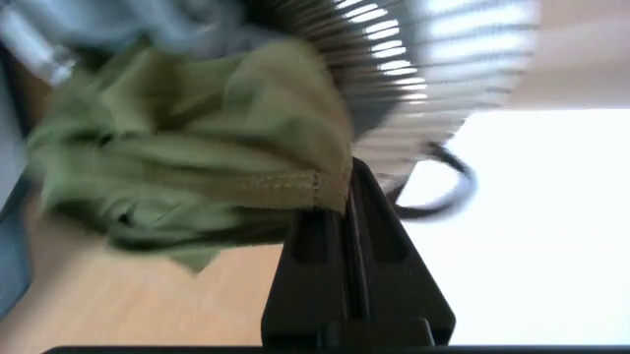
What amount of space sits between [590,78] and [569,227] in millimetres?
279

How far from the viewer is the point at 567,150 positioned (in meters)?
0.607

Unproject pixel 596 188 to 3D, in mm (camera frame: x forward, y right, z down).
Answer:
(575, 512, 18)

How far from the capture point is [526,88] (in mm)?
667

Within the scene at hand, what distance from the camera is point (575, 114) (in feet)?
1.971

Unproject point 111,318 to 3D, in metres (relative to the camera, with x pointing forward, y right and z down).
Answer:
(0.568, -0.361, 0.251)

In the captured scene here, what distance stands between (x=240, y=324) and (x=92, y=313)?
29.3cm

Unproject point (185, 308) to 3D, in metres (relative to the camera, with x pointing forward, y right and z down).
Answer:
(0.646, -0.259, 0.264)

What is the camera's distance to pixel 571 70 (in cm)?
60.8

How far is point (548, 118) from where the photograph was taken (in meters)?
0.636

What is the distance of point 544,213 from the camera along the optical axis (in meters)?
0.613

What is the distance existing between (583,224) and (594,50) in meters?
0.317

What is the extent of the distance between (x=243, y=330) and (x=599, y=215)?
741mm

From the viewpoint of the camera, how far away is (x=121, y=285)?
583 millimetres

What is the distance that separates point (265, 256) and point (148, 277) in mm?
239

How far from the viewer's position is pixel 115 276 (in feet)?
1.906

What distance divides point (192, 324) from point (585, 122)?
862mm

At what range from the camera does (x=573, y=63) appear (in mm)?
608
